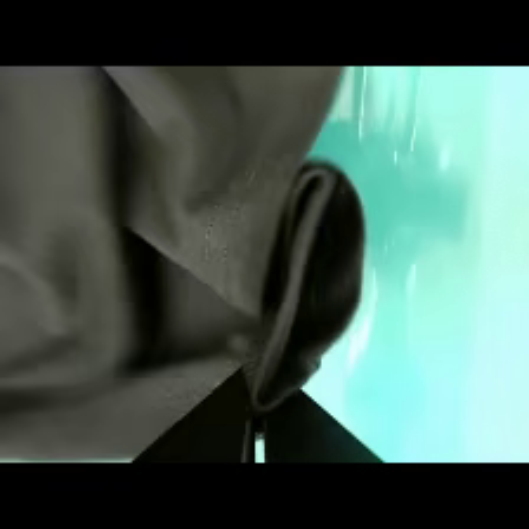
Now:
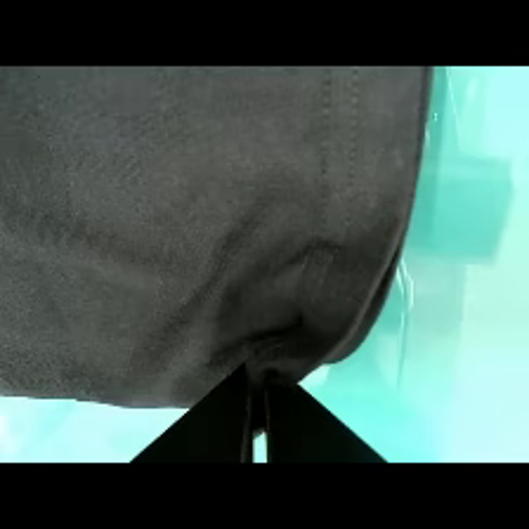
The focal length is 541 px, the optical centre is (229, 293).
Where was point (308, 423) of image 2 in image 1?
on the gripper
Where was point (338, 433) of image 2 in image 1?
on the gripper
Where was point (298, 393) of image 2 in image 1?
on the gripper
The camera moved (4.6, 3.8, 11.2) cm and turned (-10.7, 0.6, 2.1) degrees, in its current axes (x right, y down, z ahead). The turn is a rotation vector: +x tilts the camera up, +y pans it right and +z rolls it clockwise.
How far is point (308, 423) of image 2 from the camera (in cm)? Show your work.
In image 1: it moves with the camera, so can't triangulate
Estimated depth ≈ 11.9 cm
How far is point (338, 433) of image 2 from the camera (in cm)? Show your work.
In image 1: it moves with the camera, so can't triangulate
Estimated depth ≈ 11.4 cm
